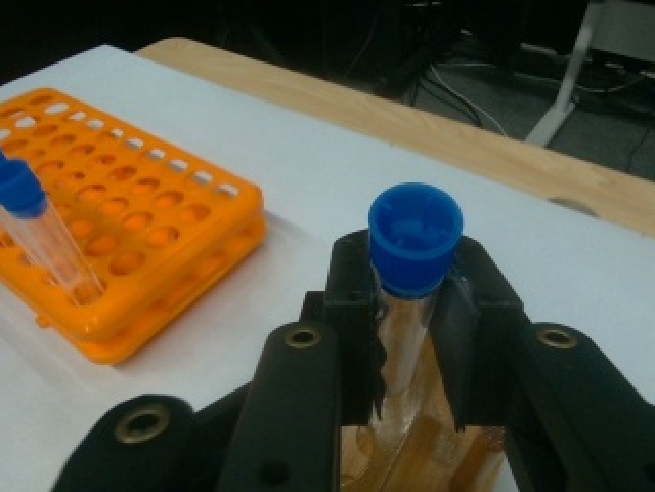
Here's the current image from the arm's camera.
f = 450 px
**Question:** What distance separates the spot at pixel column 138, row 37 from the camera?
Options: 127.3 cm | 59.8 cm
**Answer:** 127.3 cm

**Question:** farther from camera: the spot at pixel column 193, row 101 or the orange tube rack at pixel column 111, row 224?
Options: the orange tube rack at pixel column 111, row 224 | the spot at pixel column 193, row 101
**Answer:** the spot at pixel column 193, row 101

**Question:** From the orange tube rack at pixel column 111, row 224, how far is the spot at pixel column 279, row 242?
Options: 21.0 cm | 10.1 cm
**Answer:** 10.1 cm

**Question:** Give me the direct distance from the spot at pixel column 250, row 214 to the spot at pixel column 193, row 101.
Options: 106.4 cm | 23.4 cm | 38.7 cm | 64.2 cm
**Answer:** 23.4 cm

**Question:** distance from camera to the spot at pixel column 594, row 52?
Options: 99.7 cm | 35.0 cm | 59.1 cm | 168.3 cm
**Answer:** 168.3 cm

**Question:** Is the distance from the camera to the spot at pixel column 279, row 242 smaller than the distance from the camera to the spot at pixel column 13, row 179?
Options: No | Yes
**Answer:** No

